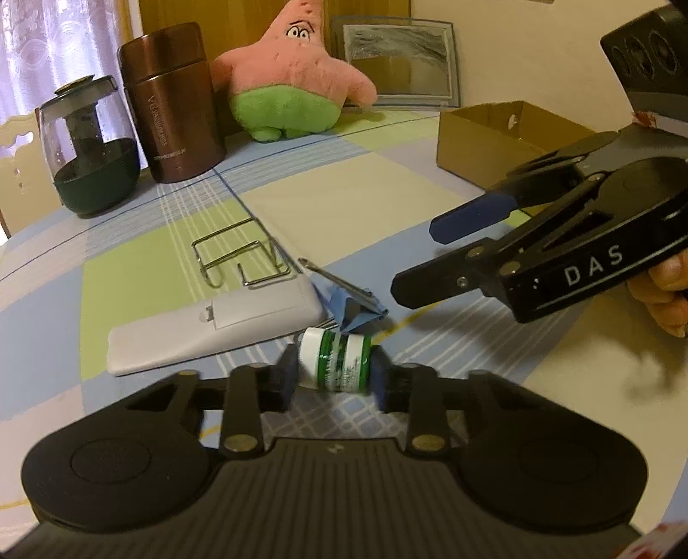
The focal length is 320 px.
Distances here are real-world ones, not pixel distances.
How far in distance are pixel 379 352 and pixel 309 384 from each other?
0.037 metres

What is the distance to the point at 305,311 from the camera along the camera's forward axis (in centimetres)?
18.3

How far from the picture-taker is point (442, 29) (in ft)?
1.398

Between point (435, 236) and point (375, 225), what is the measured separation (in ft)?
0.216

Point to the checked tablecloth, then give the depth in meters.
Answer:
(129,267), 0.237 meters

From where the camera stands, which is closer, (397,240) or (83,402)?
(83,402)

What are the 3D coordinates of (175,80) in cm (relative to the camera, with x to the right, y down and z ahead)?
(-18.1, -21.8, 28.3)

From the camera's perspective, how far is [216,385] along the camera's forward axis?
0.094 metres

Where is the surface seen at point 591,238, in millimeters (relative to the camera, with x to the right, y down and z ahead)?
(74, -10, 70)

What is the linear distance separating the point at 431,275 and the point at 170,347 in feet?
0.488

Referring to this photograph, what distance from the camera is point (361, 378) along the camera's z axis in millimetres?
142

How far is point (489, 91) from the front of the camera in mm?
460

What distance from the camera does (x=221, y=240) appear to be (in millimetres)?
256

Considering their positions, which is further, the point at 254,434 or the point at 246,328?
the point at 246,328

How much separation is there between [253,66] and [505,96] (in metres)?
0.414

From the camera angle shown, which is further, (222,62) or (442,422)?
(222,62)

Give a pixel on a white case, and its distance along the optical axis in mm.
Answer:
[215, 329], 173 mm

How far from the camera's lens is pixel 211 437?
0.135m

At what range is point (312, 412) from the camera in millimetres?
149
